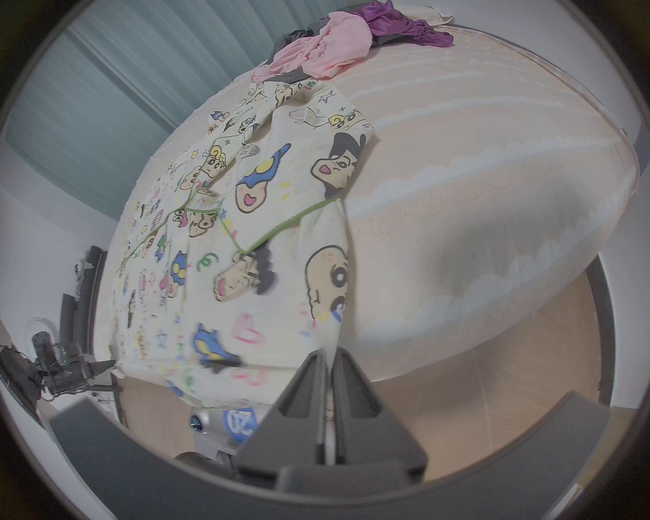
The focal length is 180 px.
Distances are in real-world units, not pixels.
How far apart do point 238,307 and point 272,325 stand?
30mm

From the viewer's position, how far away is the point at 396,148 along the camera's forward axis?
4.50 inches

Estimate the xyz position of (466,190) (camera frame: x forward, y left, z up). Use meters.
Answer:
(0.087, -0.090, 0.044)

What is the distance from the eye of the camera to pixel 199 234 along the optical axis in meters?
0.16

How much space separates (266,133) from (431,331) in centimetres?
26.4

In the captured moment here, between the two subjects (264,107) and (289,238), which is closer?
(289,238)

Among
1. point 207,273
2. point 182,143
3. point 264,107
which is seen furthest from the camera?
point 182,143

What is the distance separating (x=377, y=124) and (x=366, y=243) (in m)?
0.12

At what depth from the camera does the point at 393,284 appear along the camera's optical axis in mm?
89

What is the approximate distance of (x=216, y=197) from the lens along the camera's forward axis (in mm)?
174

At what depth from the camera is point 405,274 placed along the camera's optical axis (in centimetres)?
8.8

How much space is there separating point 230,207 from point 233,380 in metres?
0.13

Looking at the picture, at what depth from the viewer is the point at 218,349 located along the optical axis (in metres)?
0.11

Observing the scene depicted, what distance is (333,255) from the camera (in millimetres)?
90

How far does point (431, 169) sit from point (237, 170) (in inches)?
7.91

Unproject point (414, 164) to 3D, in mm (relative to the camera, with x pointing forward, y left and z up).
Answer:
(105, -63, 67)

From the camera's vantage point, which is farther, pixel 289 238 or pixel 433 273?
pixel 289 238

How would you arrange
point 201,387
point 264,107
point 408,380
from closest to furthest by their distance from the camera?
point 408,380
point 201,387
point 264,107

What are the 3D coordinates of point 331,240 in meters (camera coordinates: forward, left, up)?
(0.095, -0.004, 0.011)

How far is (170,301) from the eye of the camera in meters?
0.15

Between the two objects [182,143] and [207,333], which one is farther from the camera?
[182,143]

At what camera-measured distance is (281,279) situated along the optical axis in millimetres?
106

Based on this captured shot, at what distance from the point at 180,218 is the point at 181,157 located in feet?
0.81
